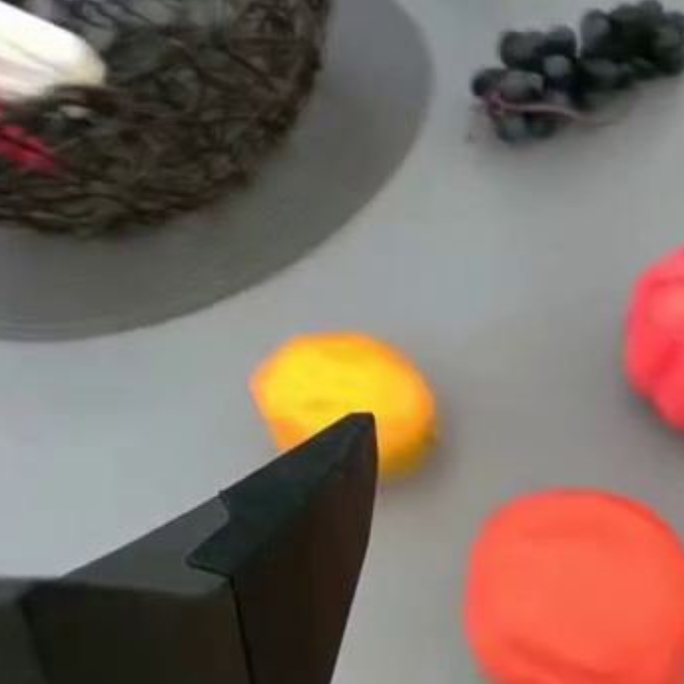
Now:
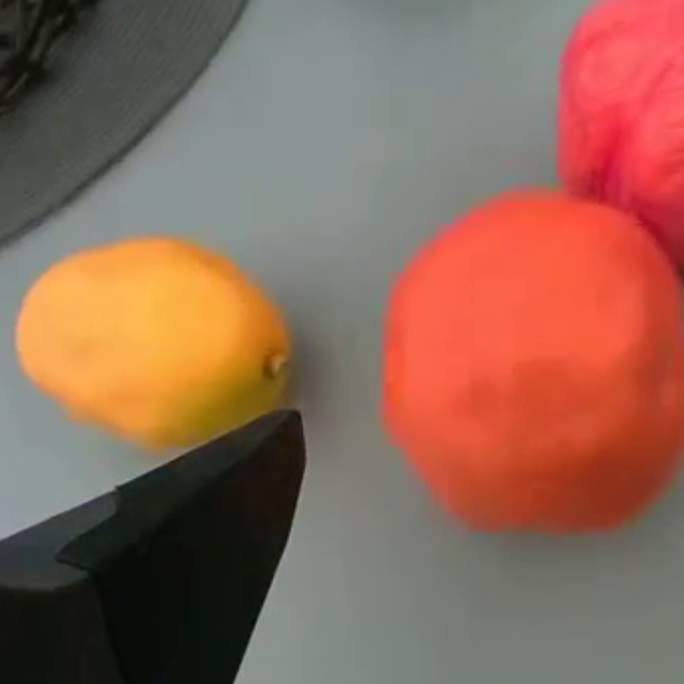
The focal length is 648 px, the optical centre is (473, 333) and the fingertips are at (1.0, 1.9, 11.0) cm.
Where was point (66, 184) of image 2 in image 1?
[259, 267]
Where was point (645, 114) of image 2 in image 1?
out of view
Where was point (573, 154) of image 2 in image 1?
[641, 353]
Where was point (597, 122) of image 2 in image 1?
[659, 338]
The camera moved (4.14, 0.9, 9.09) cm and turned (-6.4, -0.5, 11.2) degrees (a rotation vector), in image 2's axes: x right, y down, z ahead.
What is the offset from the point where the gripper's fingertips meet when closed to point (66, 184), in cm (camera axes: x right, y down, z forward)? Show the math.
In image 1: (259, 267)
Lens distortion: small
Without the rotation = (259, 267) rotated by (6.4, 0.5, -11.2) degrees = (246, 237)
Disparity in x = 246 - 66 = 180 px
Pixels from centre = 246 - 473 = -227 px
Depth = (focal length * move right - pixels from centre * move ahead) / disparity = (648 * 4.14 - (-227) * 9.09) / 180 = (2682.72 - (-2063.43)) / 180 = 4746.15 / 180 = 26.4 cm
Right of the camera: about -16.8 cm
Down from the camera: about -6.1 cm
Offset = (right, down, depth) - fingertips = (-16.8, -6.1, 26.4) - (1.0, 1.9, 11.0) = (-17.8, -8.0, 15.4) cm
If I closed now, would that point be between the fingertips? no
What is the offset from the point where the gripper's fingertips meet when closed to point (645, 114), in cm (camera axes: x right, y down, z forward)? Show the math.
In image 1: out of view, so can't triangulate
Depth: about 14.2 cm
Right of the camera = (x - centre x) * depth / focal length = (645 - 473) * 14.2 / 648 = 3.8 cm
Down from the camera = (y - centre y) * depth / focal length = (114 - 333) * 14.2 / 648 = -4.8 cm
Offset = (right, down, depth) - fingertips = (3.8, -4.8, 14.2) - (1.0, 1.9, 11.0) = (2.8, -6.7, 3.2) cm
If I closed now, would that point be between the fingertips? no
